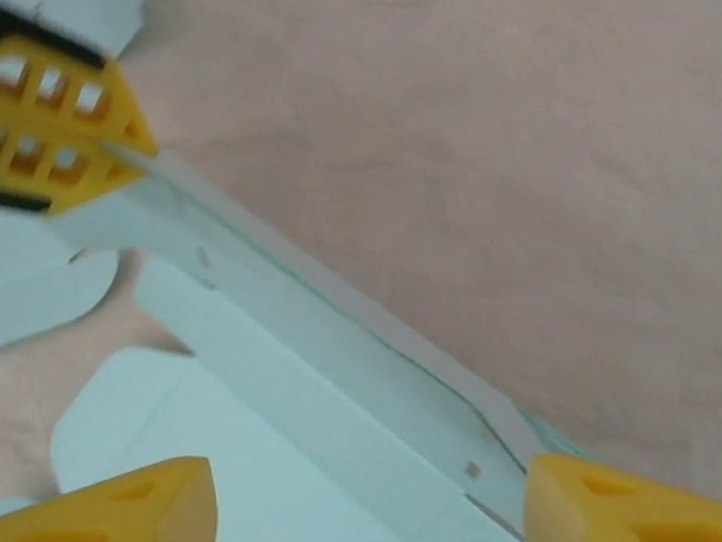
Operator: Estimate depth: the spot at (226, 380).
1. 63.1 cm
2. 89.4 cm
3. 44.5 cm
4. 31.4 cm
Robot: 4. 31.4 cm
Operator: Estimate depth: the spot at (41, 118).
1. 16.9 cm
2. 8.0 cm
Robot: 1. 16.9 cm
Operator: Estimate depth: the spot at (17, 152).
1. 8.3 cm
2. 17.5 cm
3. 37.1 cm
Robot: 2. 17.5 cm
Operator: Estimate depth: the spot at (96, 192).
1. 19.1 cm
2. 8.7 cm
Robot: 1. 19.1 cm
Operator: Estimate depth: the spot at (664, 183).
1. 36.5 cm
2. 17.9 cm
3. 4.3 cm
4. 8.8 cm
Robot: 1. 36.5 cm
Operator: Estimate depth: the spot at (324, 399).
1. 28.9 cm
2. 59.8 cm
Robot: 1. 28.9 cm
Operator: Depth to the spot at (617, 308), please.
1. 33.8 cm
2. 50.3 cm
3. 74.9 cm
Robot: 1. 33.8 cm
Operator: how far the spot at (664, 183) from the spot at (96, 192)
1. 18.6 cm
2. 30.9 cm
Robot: 2. 30.9 cm
